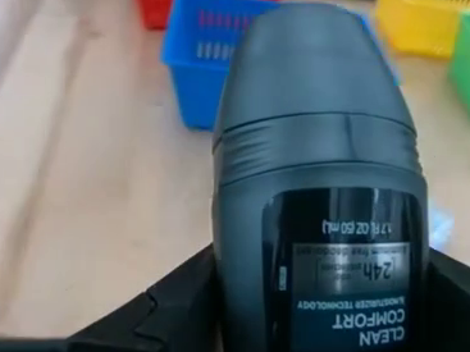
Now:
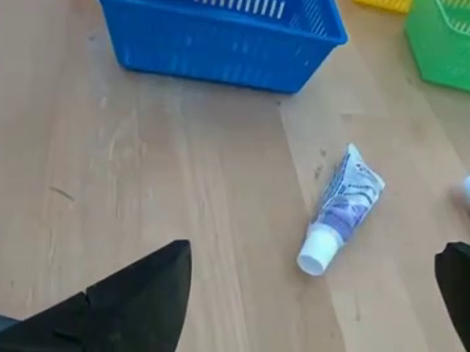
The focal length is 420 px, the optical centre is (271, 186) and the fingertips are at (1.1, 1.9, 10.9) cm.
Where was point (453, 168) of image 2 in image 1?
out of view
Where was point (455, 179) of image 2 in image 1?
out of view
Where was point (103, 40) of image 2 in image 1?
[168, 104]
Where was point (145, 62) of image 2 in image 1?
[205, 120]
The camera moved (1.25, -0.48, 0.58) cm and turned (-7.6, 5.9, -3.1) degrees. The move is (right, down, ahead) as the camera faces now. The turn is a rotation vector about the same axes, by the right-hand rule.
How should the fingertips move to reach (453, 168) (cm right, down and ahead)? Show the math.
In image 1: out of view, so can't triangulate
Depth by eye ≈ 30.6 cm
Right of the camera = (x − centre x) × depth ÷ focal length = (453 − 271) × 30.6 ÷ 420 = 13.3 cm
Down from the camera = (y − centre y) × depth ÷ focal length = (168 − 186) × 30.6 ÷ 420 = -1.3 cm
Offset = (right, down, depth) − fingertips = (13.3, -1.3, 30.6) − (1.1, 1.9, 10.9) = (12.2, -3.2, 19.7) cm
Between the fingers? no
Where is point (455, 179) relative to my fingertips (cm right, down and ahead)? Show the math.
In image 1: out of view, so can't triangulate
Depth by eye ≈ 29.9 cm
Right of the camera = (x − centre x) × depth ÷ focal length = (455 − 271) × 29.9 ÷ 420 = 13.1 cm
Down from the camera = (y − centre y) × depth ÷ focal length = (179 − 186) × 29.9 ÷ 420 = -0.5 cm
Offset = (right, down, depth) − fingertips = (13.1, -0.5, 29.9) − (1.1, 1.9, 10.9) = (12.0, -2.4, 19.0) cm
Between the fingers? no
